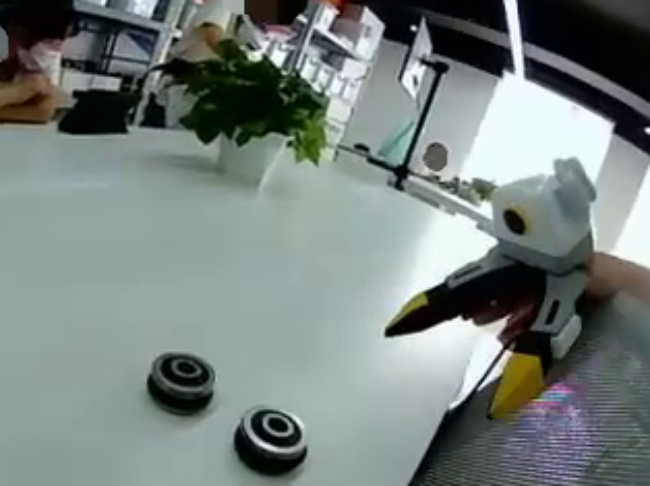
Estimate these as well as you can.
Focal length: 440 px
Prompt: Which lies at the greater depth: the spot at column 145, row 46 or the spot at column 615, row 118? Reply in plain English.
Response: Of the spot at column 145, row 46 and the spot at column 615, row 118, the camera is farther from the spot at column 615, row 118.

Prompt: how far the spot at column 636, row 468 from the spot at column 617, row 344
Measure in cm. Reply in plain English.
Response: Measured in 3D, the distance from the spot at column 636, row 468 to the spot at column 617, row 344 is 12.3 cm.

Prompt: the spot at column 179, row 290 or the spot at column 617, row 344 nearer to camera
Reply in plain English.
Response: From the camera's viewpoint, the closer of the spot at column 179, row 290 and the spot at column 617, row 344 is the spot at column 617, row 344.

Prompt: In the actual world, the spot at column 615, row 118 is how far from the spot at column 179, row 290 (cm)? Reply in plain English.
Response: The actual distance between the spot at column 615, row 118 and the spot at column 179, row 290 is close to 601.9 cm.

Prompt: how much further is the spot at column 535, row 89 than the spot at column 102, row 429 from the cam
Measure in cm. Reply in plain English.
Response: Seen from the camera, the spot at column 535, row 89 lies further off than the spot at column 102, row 429 by about 477.2 cm.

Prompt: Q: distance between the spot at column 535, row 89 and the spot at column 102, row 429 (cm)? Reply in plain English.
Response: The vector from the spot at column 535, row 89 to the spot at column 102, row 429 has a length of 595.6 cm.

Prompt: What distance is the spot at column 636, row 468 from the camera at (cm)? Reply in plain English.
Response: From where the picture was taken, the spot at column 636, row 468 is about 16.2 cm away.

